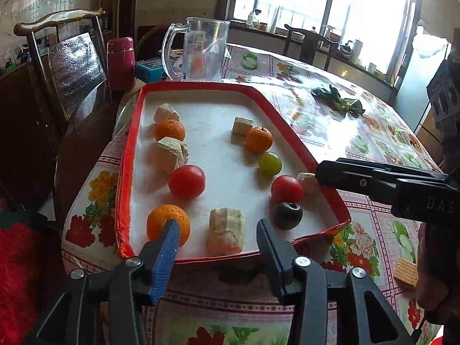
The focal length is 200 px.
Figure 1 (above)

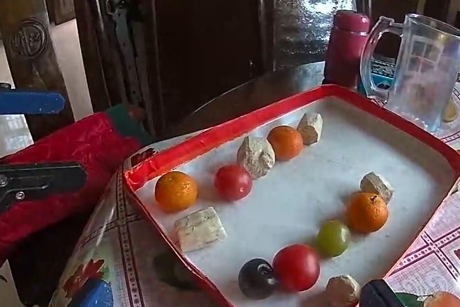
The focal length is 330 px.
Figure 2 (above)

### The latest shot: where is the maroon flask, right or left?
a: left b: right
b: right

